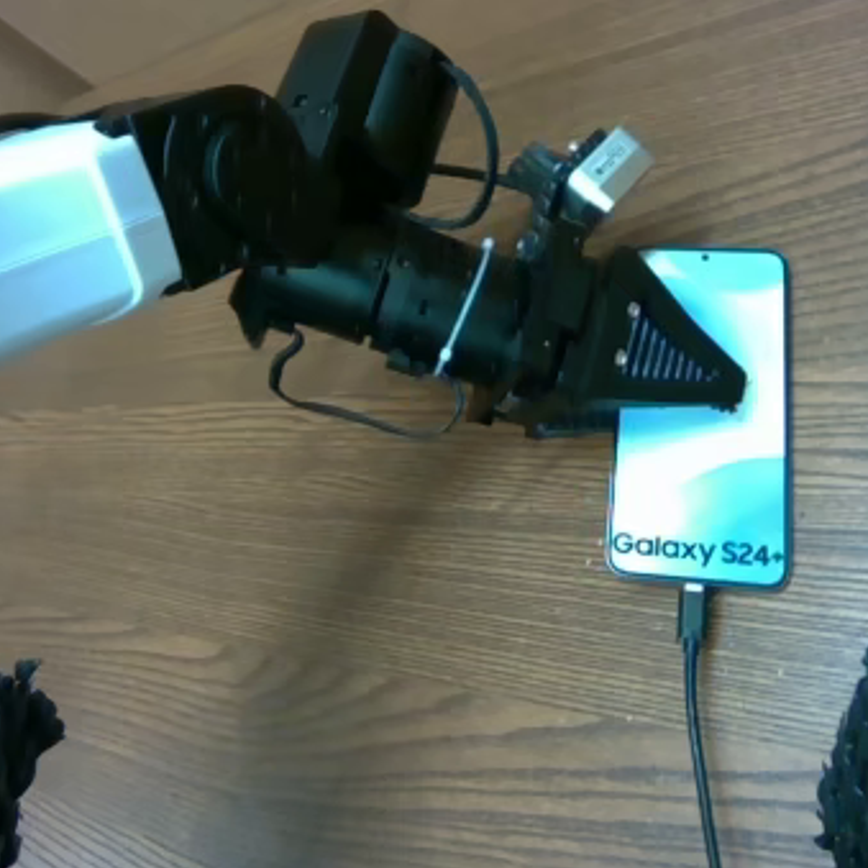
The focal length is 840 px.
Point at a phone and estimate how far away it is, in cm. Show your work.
Location: (702, 459)
Endpoints: (620, 418), (789, 418)
Span in the image = 789 - 620 = 169 px
Physical span ~ 7.6 cm
Depth = focal length * physical span / span in the image = 840 * 7.6 / 169 = 37.8 cm
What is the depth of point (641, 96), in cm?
47.6
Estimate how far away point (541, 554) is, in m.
0.418
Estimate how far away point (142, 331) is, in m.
0.688
